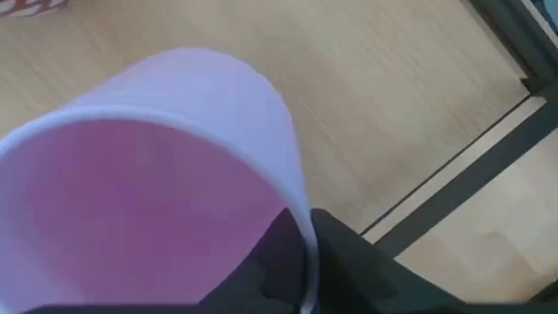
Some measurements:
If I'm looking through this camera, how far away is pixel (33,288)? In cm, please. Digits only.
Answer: 10.7
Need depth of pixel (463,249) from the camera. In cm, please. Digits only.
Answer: 34.3
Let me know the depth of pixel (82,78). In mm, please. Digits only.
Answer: 315
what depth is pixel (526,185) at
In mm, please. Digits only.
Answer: 339
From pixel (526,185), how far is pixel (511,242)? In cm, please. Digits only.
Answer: 5.4
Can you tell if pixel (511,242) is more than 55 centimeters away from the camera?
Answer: no
